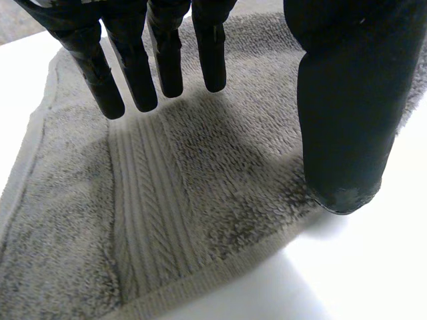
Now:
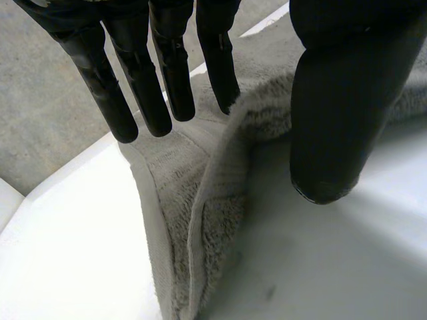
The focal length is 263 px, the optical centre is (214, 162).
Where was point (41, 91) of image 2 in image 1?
out of view
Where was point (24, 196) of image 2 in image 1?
out of view
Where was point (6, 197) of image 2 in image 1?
out of view
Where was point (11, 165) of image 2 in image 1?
out of view
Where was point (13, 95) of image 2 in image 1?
out of view
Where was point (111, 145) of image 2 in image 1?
[4, 57]
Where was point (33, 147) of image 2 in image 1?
out of view
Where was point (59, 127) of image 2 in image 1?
out of view
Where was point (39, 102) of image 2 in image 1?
out of view
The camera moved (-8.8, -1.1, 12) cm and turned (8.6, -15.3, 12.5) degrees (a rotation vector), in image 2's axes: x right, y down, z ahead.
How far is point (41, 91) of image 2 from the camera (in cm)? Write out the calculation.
Same point in image 1: out of view, so can't triangulate
Depth by eye: about 54.9 cm
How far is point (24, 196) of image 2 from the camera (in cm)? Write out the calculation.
Same point in image 1: out of view, so can't triangulate
Depth by eye: about 60.0 cm
